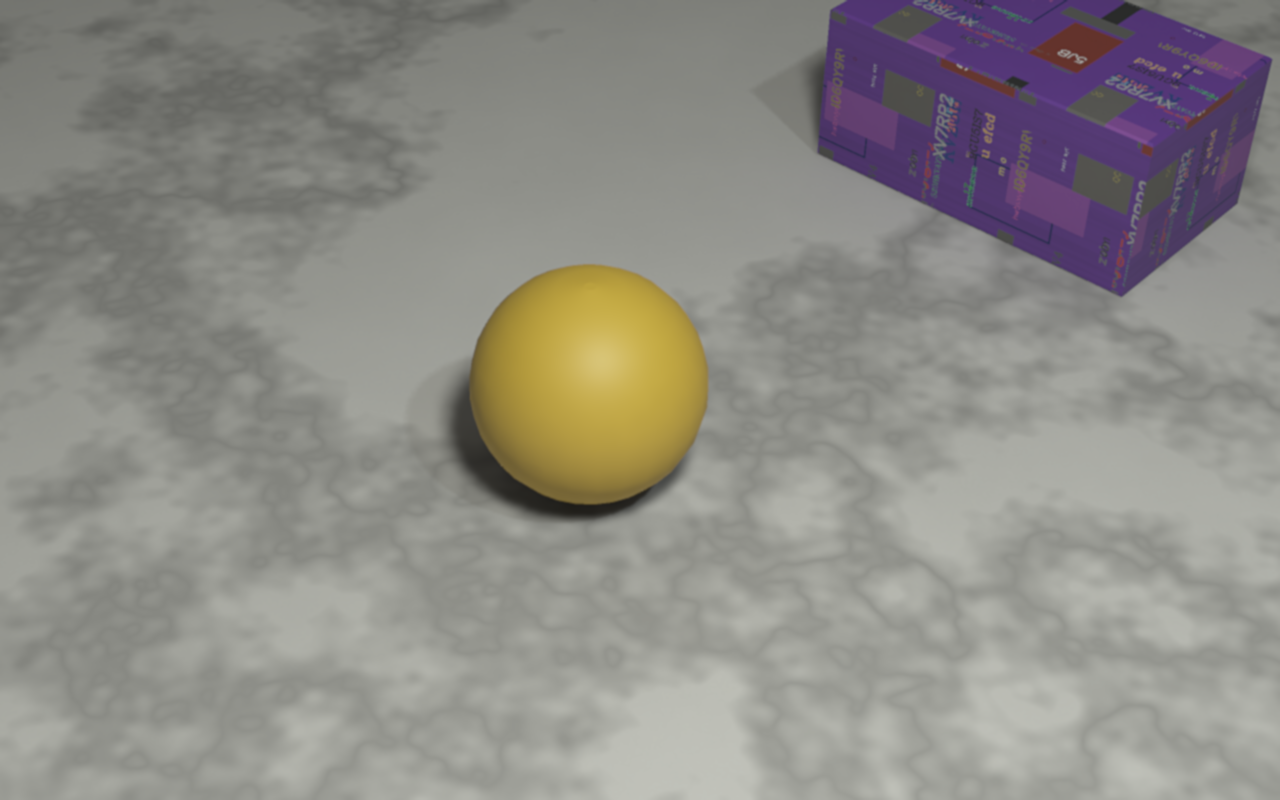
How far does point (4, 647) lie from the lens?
0.542 meters

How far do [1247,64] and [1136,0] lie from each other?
0.163 metres

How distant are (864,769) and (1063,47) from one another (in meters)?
0.279

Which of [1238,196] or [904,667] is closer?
[904,667]

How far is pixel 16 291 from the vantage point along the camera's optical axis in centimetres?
66.3

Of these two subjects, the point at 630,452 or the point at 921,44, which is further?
the point at 921,44

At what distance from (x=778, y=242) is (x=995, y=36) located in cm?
9.8

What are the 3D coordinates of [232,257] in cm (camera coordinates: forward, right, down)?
(68.0, -13.3, -4.7)

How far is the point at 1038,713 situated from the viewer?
1.746ft

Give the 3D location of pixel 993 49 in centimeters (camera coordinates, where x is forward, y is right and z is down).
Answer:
(68.1, 11.6, -11.5)

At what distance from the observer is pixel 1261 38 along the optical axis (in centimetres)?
81.0

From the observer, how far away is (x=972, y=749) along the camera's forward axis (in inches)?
20.57

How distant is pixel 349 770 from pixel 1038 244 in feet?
0.995

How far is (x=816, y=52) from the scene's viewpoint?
2.604 feet

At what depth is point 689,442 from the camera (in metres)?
0.571

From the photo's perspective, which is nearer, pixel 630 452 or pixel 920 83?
pixel 630 452

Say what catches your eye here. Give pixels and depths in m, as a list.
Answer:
- ball (589,383): 0.546 m

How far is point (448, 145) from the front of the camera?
736 millimetres
